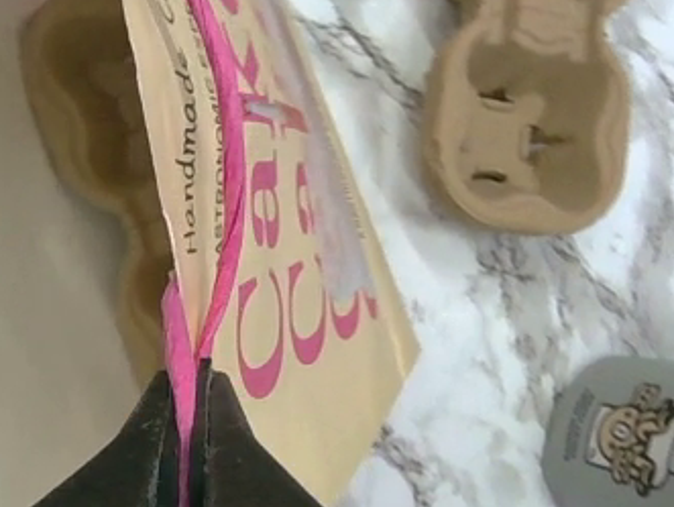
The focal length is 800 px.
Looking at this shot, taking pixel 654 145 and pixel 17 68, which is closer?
pixel 17 68

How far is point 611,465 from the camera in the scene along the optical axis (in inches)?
16.65

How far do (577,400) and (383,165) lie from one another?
0.170m

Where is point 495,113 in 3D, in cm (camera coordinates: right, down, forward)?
(8.5, -7.6, 45.6)

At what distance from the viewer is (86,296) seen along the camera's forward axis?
0.347m

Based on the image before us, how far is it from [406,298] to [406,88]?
0.385 feet

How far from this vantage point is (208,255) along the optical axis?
14.6 cm

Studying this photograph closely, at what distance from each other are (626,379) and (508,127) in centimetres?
15.0

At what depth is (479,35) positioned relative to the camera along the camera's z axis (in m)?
0.411

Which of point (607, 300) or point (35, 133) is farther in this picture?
point (607, 300)

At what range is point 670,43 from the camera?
1.720 ft

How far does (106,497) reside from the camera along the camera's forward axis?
0.085 metres

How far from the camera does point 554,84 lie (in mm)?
452

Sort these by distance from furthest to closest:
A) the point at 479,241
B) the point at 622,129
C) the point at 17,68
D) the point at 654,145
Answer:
the point at 654,145 > the point at 479,241 > the point at 622,129 > the point at 17,68

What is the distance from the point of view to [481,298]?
1.543ft

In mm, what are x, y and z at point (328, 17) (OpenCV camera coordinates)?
(-6, -129, 447)

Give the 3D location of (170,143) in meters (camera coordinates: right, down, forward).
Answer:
(-0.030, -0.019, 0.139)

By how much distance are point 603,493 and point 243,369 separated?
0.329 meters

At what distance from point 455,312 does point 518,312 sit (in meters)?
0.040

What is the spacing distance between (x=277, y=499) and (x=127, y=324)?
290 millimetres

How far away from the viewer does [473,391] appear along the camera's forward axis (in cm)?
46.5

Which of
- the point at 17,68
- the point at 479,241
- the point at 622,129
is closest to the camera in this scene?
the point at 17,68

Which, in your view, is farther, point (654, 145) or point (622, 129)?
point (654, 145)
